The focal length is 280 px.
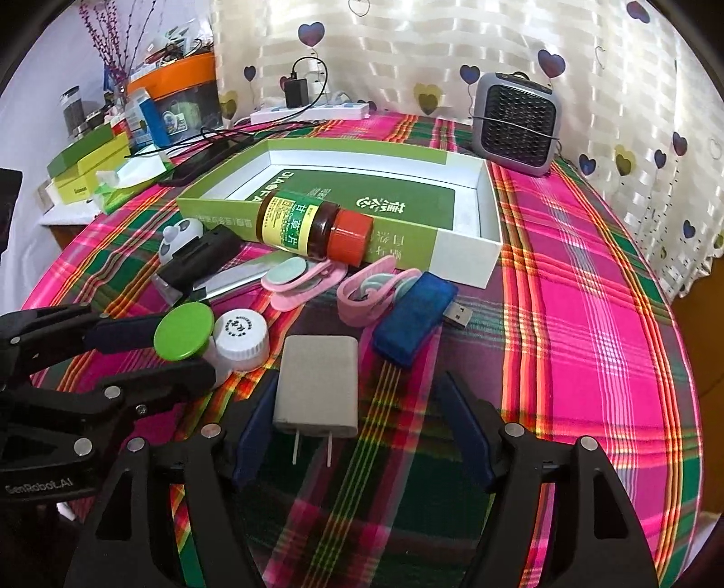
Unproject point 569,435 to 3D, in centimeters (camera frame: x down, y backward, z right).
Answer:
(6.5, -9.7, 10.3)

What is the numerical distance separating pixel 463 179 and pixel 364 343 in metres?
0.20

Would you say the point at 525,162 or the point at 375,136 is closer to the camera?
the point at 525,162

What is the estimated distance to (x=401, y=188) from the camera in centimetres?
23.9

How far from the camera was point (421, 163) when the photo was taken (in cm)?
24.5

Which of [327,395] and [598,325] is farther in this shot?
[598,325]

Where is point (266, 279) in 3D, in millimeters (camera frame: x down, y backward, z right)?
(-12, -138, -48)

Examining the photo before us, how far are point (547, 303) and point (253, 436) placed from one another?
17.8 cm

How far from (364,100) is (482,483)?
672 millimetres

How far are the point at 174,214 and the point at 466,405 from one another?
30.4 centimetres

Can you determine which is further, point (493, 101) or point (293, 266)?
point (493, 101)

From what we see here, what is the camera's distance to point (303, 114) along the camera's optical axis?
0.46m

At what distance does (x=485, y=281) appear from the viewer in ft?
0.51

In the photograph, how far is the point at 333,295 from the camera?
0.16 meters

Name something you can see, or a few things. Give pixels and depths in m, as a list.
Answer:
- pink-green plaid tablecloth (588,316): 0.144 m
- open green-and-white cardboard box (465,262): 0.151 m

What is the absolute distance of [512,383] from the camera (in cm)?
11.9

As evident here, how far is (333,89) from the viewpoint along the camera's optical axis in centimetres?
49.3

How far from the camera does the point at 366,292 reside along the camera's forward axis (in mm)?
140
